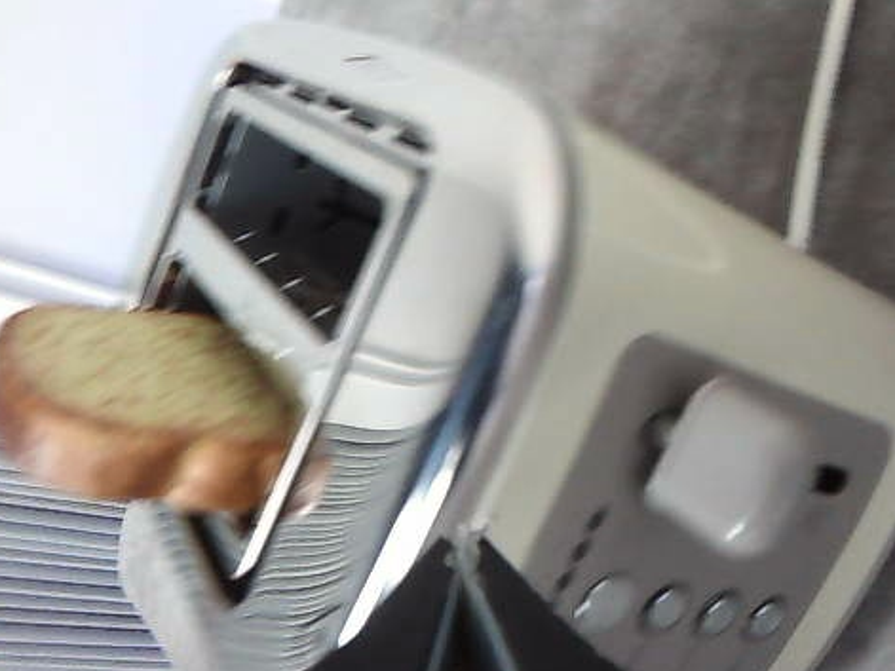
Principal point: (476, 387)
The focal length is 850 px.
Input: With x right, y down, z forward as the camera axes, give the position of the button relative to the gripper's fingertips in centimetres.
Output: (4.8, -1.1, 2.8)
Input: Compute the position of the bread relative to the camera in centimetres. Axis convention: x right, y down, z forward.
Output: (-8.6, 0.4, 22.1)
